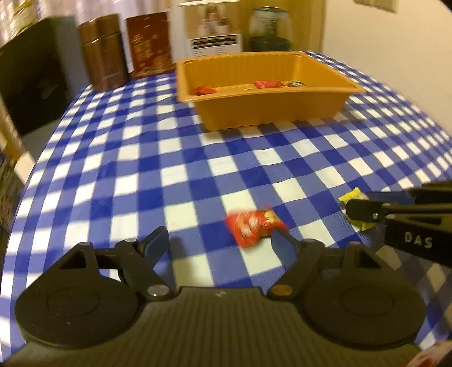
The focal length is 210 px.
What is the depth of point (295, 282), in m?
0.06
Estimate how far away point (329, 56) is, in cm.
63.4
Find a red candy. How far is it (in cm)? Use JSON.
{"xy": [252, 225], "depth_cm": 16.1}
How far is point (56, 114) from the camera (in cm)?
57.5
